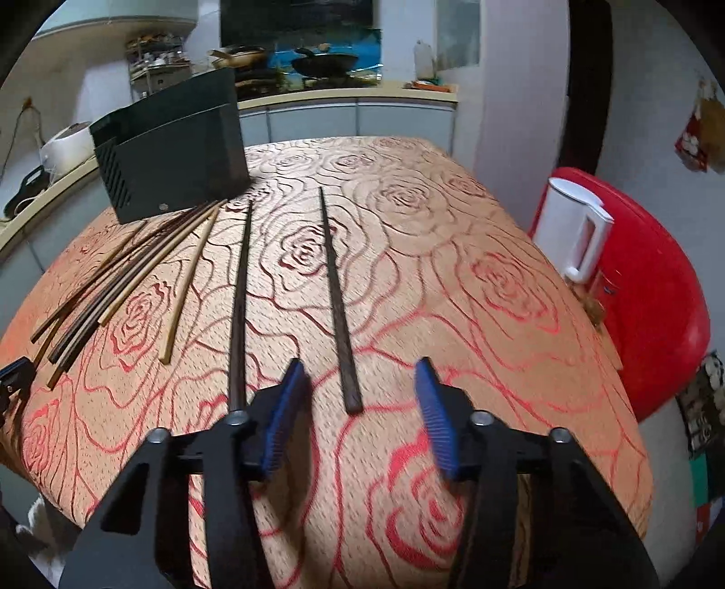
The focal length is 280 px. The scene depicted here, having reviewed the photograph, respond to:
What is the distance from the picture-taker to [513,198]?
834mm

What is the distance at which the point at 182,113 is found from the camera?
0.763ft

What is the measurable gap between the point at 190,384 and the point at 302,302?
8.1 cm

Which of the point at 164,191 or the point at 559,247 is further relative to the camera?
the point at 559,247

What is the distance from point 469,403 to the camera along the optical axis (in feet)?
0.288

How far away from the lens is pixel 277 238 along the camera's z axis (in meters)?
0.217

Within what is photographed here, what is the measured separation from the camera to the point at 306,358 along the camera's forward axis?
0.443 feet

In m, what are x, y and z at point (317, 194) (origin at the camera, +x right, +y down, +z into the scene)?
(-0.045, -0.110, 0.281)

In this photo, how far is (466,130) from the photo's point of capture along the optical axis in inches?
31.33

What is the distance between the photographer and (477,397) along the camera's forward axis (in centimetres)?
11.6

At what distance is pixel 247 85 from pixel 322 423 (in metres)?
1.370

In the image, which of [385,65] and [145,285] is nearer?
[145,285]

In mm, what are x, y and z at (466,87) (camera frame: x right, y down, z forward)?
(373, -735, 716)

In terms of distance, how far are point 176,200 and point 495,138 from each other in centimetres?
86.8

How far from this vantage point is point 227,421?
7.3 centimetres

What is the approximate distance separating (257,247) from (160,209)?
0.206 m

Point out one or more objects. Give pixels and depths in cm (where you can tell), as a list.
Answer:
- red chair (648, 294)
- white kettle (575, 226): 42.5 cm
- holder (172, 149): 22.9 cm
- dark chopstick (337, 299): 16.5 cm

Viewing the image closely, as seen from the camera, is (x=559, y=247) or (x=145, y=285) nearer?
(x=145, y=285)
